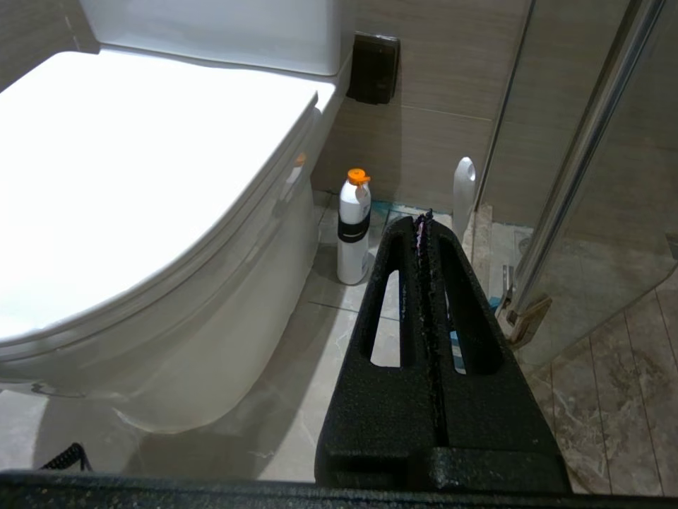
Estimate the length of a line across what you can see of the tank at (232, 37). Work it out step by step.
True span ≈ 41.1 cm
Edges: (96, 37), (352, 37)
Span in the image = 352 - 96 = 256 px
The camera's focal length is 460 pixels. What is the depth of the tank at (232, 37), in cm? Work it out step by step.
Depth = focal length * true span / span in the image = 460 * 41.1 / 256 = 73.9 cm
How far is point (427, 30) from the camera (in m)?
0.839
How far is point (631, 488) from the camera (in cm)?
66.2
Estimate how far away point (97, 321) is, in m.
0.385
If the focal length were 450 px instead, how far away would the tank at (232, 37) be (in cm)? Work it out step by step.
Depth = focal length * true span / span in the image = 450 * 41.1 / 256 = 72.2 cm
